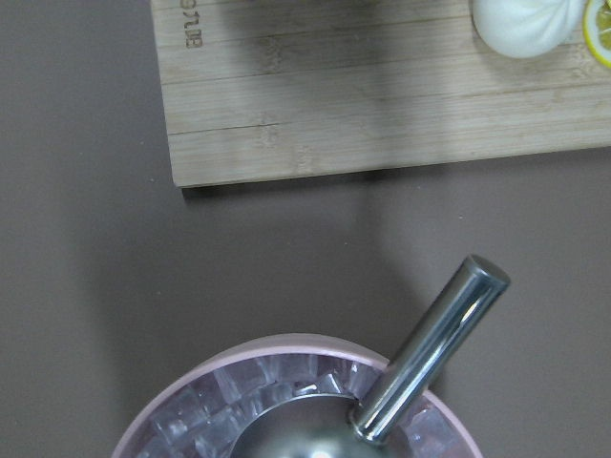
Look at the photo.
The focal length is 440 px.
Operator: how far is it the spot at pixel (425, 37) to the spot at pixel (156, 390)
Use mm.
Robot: 295 millimetres
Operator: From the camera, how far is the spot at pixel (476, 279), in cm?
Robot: 16.9 centimetres
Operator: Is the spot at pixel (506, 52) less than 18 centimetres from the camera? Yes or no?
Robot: no
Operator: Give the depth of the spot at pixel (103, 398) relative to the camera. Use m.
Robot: 0.312 metres
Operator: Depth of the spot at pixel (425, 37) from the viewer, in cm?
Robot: 26.9 centimetres
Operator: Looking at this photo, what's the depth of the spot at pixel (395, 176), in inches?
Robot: 11.5 inches
